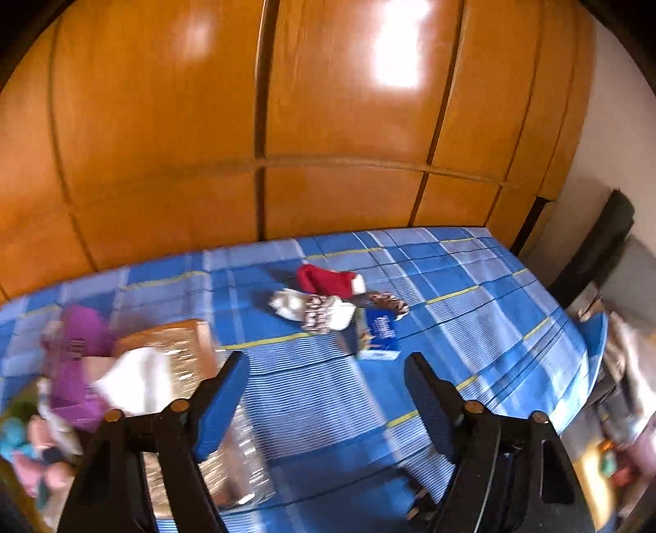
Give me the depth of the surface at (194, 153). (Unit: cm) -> 32.9
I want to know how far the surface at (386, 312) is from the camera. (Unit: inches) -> 14.2
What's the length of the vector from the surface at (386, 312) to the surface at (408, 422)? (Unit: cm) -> 16.1
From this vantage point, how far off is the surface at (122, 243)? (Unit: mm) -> 366
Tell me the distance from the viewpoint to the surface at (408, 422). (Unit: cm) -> 26.4
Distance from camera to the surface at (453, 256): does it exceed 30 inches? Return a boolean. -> False
